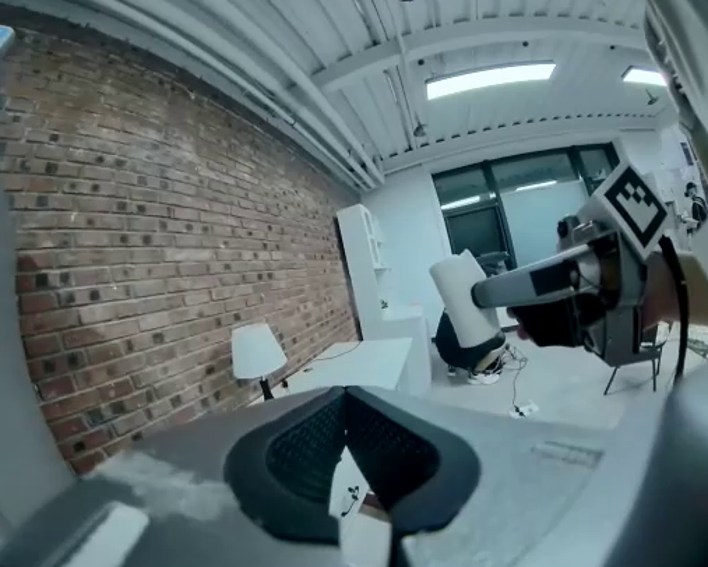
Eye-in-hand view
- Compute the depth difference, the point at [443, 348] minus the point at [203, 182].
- 1.09 m.
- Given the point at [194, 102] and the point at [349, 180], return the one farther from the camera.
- The point at [349, 180].
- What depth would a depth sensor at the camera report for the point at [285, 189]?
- 1.38 m.
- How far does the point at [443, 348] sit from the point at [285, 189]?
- 1.91 m.
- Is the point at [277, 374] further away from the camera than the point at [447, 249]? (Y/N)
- N.
